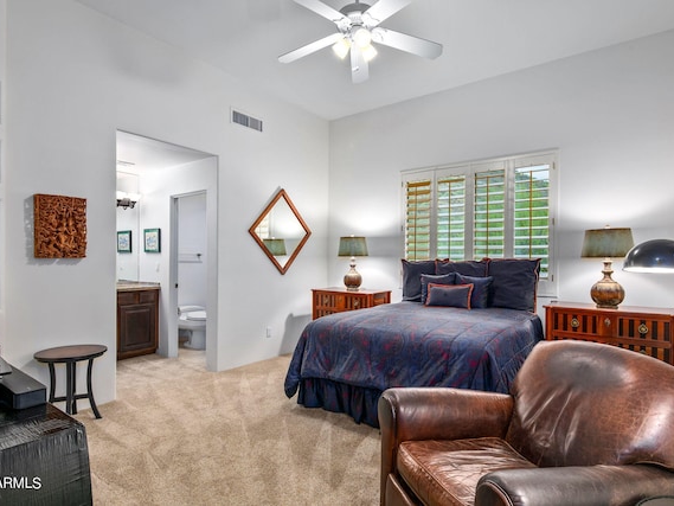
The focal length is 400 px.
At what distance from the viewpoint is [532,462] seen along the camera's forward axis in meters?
1.66

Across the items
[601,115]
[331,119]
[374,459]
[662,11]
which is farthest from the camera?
[331,119]

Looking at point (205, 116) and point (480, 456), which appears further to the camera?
point (205, 116)

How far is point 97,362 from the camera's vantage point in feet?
10.9

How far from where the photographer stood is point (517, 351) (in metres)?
2.89

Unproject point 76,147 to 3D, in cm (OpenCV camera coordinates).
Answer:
(-207, -84, 320)

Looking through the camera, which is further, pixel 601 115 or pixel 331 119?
pixel 331 119

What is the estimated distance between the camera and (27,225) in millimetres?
2944

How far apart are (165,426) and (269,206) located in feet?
8.89

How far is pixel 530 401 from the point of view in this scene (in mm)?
1843

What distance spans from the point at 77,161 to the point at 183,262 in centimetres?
325

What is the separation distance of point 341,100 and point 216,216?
2184 millimetres

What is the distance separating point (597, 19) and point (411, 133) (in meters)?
2.15

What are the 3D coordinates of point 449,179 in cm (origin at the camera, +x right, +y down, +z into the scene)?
(132, -86, 476)

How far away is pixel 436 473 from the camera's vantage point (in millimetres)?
1480

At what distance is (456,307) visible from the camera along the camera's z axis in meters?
3.85

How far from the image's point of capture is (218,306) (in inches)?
171

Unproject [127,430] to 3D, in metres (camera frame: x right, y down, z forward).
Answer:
(-1.50, 1.27, 2.88)

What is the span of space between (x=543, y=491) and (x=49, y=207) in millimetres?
3451

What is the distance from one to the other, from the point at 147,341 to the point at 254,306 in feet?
4.92

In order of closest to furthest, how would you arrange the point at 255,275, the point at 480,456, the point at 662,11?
the point at 480,456
the point at 662,11
the point at 255,275

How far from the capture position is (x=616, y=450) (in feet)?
4.62

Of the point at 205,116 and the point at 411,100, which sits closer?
the point at 205,116
